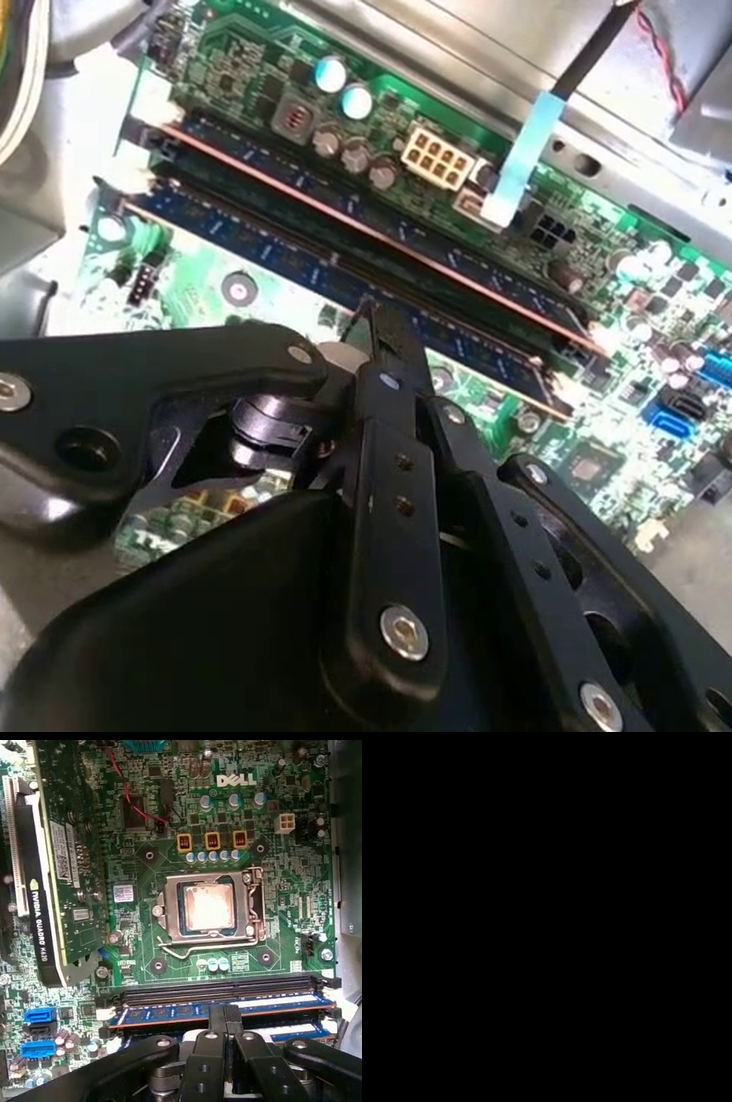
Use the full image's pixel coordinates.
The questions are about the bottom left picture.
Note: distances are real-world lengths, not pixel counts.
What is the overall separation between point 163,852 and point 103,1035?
126mm

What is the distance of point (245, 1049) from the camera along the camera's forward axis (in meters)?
0.107

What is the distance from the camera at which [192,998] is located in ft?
0.662

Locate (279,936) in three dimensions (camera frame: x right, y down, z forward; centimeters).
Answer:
(6.9, 1.1, 20.4)

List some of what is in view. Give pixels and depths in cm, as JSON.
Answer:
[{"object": "processor socket", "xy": [210, 906], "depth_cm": 19.9}, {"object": "graphics card", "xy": [56, 891], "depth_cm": 13.4}]

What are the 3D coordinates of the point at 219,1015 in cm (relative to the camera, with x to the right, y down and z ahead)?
(2.0, 4.8, 14.9)

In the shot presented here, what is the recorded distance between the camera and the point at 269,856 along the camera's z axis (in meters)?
0.201

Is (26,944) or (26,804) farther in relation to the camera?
(26,944)

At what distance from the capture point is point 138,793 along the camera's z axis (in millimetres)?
200

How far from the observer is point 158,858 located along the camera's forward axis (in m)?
0.203

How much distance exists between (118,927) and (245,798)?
0.123 meters

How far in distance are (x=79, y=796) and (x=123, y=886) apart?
61 millimetres

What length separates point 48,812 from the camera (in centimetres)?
13.3

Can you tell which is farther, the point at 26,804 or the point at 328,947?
the point at 328,947

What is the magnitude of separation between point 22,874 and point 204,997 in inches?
5.60

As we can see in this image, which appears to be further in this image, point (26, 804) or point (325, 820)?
point (325, 820)

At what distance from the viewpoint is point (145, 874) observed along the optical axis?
204 mm

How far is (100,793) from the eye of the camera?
201mm
